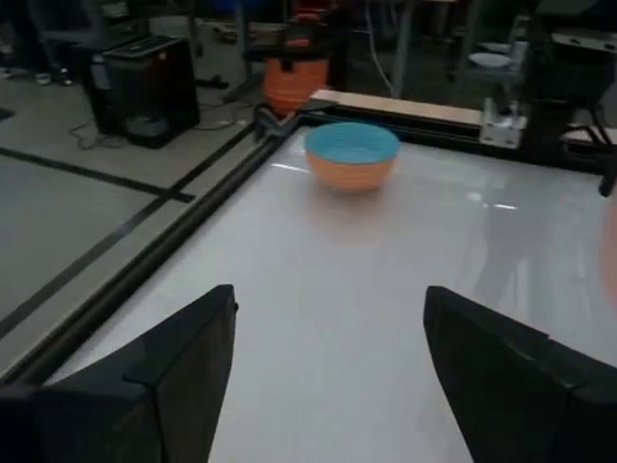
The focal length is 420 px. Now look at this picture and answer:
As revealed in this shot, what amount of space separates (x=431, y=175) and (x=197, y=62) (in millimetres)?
3411

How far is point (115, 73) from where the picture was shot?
2.240 meters

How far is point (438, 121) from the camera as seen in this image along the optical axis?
67.6cm

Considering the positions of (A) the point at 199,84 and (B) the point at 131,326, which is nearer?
(B) the point at 131,326

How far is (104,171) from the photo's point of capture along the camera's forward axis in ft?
7.255

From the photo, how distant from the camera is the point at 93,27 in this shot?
2869 millimetres

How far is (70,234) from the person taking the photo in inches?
70.58

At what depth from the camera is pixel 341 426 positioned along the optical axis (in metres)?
0.296

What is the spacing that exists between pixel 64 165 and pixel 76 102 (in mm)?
965

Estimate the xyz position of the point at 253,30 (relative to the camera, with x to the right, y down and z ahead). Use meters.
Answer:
(-0.424, -1.559, 3.217)

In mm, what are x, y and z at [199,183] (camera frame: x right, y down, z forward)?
(-555, -246, 2117)

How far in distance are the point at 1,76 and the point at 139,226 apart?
2748 mm

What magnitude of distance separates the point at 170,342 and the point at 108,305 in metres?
0.347

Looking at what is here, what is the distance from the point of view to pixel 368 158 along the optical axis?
542mm

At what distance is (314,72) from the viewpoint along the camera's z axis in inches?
94.98

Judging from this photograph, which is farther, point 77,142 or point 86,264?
point 77,142

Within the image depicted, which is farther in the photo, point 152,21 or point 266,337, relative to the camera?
point 152,21

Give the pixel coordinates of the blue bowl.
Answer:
[352,154]
